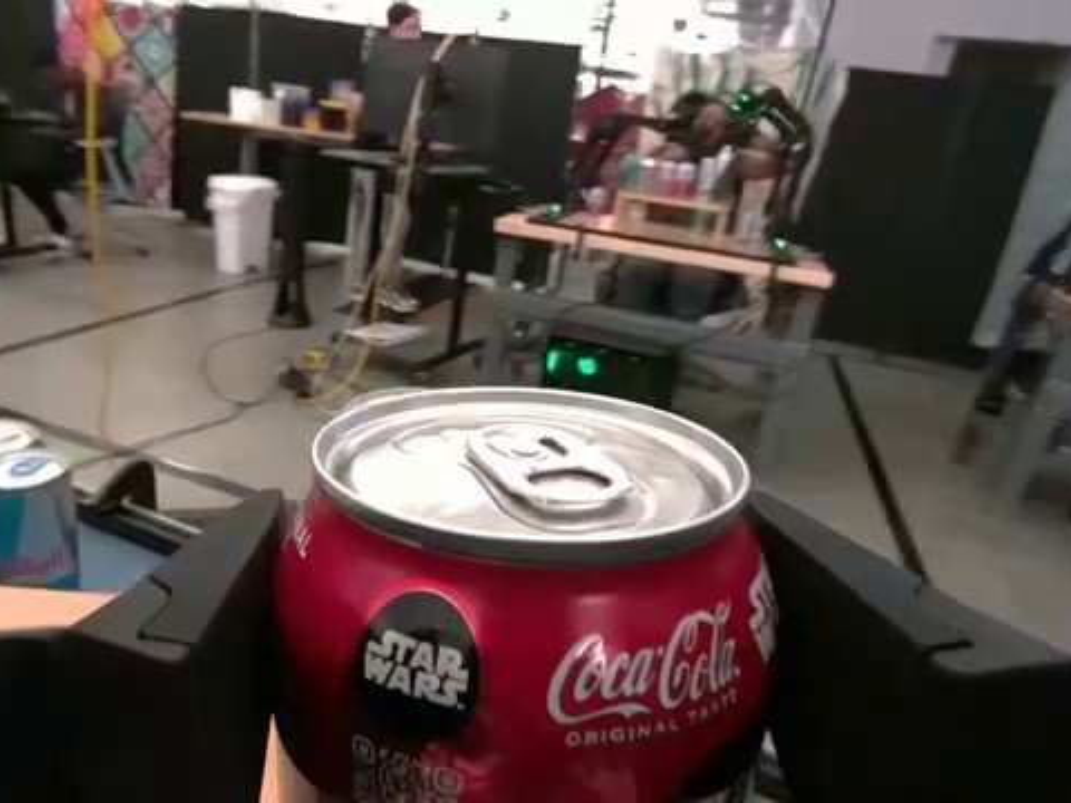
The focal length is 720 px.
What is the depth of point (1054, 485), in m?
2.958
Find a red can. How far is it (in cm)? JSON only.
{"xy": [525, 612], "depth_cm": 7.2}
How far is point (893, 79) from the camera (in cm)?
381.2
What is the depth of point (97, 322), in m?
3.720
